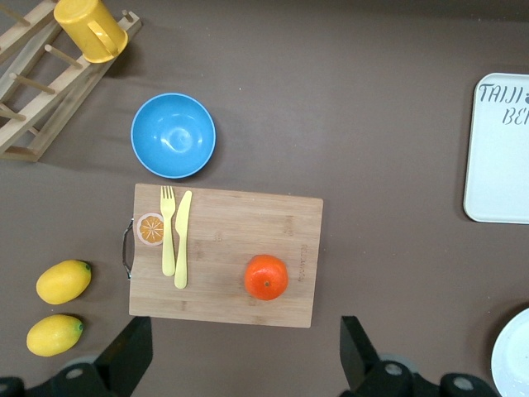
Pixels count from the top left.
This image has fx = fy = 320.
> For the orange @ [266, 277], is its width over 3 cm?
Yes
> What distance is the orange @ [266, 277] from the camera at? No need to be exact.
0.51 m
